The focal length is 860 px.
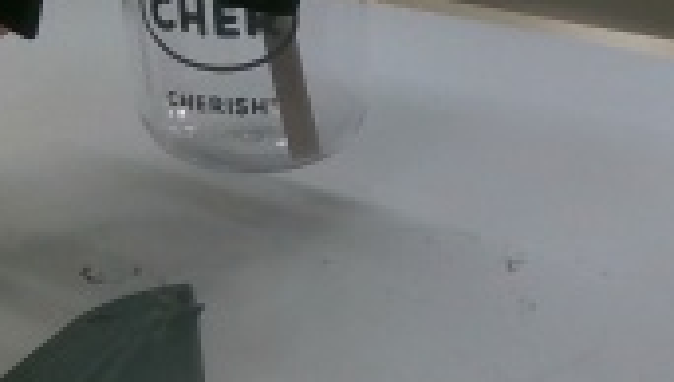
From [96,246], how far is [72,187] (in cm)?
5.1

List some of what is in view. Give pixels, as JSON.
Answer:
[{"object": "clear jar", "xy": [234, 72]}]

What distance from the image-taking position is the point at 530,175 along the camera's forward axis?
1.046 ft

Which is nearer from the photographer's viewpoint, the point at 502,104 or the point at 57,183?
the point at 57,183

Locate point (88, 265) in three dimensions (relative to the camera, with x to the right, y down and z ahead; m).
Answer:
(-0.076, 0.024, 0.286)

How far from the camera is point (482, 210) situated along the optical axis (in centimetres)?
29.6

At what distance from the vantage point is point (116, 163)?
0.357 m

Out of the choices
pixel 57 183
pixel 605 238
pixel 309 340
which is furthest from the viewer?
pixel 57 183

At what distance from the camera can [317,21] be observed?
0.851 feet

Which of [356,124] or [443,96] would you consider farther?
[443,96]

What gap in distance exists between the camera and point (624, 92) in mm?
391

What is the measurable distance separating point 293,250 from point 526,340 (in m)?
0.088

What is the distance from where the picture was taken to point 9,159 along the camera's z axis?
36.8cm

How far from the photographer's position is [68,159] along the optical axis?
36.3cm

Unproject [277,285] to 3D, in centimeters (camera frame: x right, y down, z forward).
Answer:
(-1.7, 2.9, 26.4)

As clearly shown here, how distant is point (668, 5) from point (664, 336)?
1.428 m

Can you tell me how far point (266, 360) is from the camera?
9.10 inches
